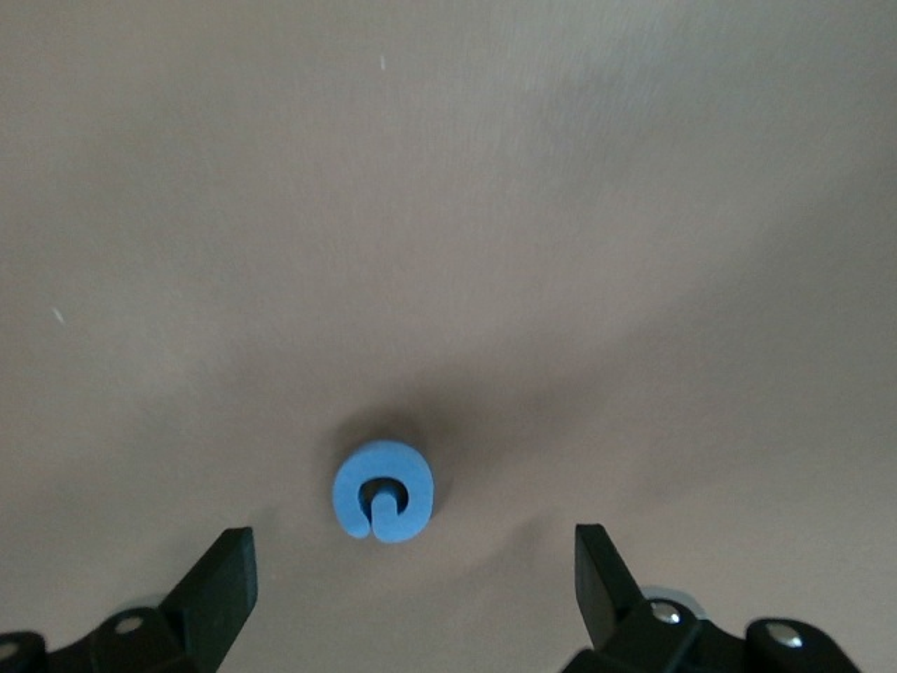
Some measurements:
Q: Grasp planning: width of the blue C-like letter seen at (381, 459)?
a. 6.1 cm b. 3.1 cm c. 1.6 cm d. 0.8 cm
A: b
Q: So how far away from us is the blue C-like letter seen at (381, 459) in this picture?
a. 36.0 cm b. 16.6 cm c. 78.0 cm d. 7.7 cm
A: b
